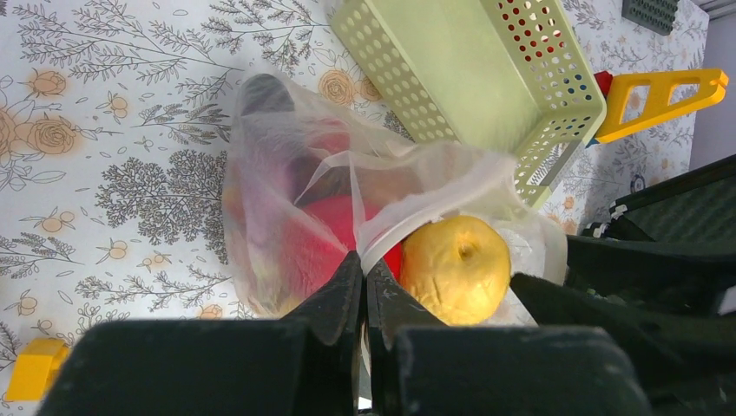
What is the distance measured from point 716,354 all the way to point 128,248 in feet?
1.221

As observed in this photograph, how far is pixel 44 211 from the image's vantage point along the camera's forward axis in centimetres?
28.0

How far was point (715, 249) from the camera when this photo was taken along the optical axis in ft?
0.660

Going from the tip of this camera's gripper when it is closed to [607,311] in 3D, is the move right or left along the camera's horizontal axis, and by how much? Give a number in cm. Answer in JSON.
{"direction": "right", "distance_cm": 12.0}

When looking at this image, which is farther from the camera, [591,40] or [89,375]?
[591,40]

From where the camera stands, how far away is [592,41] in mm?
564

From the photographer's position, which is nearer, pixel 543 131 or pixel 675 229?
pixel 543 131

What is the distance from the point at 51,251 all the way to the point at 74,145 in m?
0.084

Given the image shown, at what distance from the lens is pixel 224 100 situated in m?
0.333

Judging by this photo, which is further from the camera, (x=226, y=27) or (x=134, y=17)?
(x=226, y=27)

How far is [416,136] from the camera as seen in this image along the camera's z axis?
41.3 cm

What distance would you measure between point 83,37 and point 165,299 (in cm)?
21.8

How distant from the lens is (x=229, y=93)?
335 millimetres

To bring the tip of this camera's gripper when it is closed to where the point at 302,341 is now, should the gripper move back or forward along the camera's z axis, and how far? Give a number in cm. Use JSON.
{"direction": "back", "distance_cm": 11.2}

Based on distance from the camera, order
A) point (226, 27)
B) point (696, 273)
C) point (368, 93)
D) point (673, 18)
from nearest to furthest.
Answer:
point (696, 273) < point (226, 27) < point (368, 93) < point (673, 18)

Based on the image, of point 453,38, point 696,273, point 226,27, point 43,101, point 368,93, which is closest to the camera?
point 696,273

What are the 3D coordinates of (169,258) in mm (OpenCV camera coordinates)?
(-172, 40, 319)

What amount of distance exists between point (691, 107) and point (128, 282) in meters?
0.598

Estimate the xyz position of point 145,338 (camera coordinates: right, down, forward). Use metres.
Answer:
(-0.020, 0.011, 0.033)

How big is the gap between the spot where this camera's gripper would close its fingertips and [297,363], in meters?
0.114

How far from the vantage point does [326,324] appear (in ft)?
0.253

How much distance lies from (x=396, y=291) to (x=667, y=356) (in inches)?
5.59

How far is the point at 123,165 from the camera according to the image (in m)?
0.301

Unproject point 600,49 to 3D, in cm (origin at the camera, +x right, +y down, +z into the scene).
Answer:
(35.8, -25.2, 57.3)

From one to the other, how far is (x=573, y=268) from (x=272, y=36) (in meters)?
0.323

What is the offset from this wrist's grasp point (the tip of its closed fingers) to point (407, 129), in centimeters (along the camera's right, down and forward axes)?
(4.4, -11.1, 26.9)

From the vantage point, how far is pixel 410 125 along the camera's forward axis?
0.401 m
